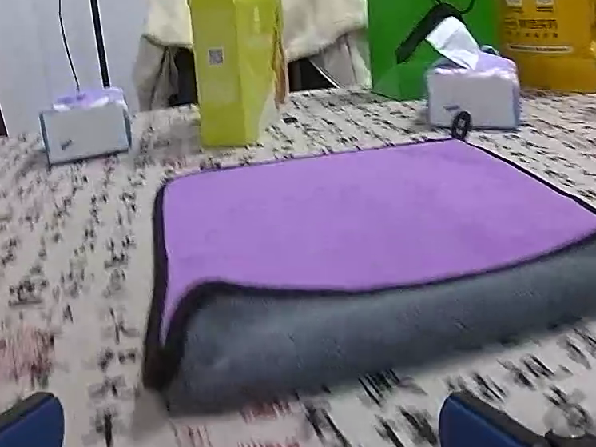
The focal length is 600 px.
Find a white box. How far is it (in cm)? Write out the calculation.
Position in the image: (89, 123)
Edge pixels: (42, 133), (130, 116)
Apparent span = sqrt((130 - 42)^2 + (133 - 116)^2) = 90 px
True span: about 10.2 cm
Distance = focal length * true span / apparent span = 600 * 10.2 / 90 = 68.0 cm
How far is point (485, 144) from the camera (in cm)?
54.6
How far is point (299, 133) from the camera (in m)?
0.654
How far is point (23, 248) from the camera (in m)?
0.422
